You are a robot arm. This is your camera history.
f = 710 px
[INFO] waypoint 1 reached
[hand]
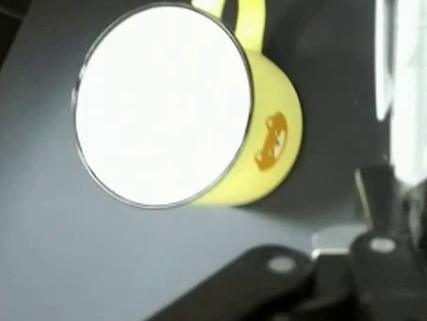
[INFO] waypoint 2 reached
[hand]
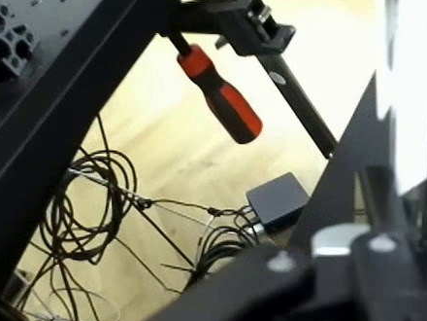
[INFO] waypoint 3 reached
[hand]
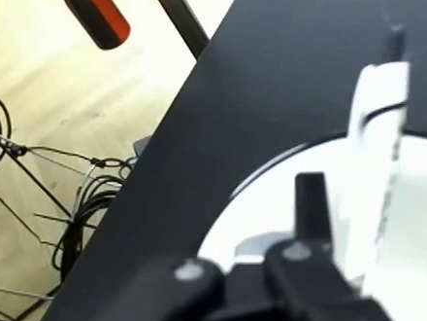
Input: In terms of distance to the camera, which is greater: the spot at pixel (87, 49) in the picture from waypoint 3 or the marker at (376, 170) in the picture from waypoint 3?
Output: I think the spot at pixel (87, 49) in the picture from waypoint 3.
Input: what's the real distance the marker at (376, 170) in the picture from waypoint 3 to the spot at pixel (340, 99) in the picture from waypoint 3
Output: About 17.6 centimeters, straight-line.
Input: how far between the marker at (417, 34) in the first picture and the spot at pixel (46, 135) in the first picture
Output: About 36.0 centimeters, straight-line.
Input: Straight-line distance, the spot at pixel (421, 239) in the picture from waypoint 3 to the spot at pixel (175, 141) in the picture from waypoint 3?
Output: Estimated: 21.3 centimeters.
